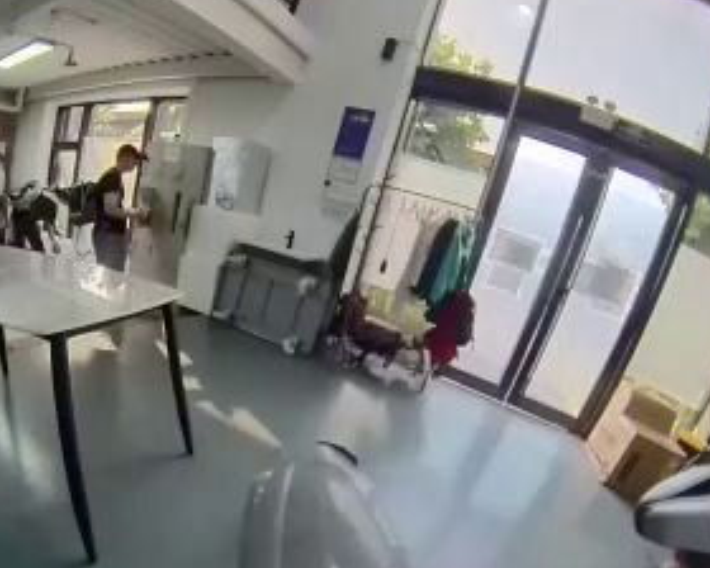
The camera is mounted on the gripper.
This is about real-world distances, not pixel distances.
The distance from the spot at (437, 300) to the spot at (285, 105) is 7.9 feet.
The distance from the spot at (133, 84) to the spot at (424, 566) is 19.7 feet.
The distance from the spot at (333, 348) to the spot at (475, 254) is 4.9 feet.
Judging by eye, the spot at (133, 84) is 15.2 feet from the camera.
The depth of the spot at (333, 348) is 11.0 feet.
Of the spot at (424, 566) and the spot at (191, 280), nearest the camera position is the spot at (424, 566).
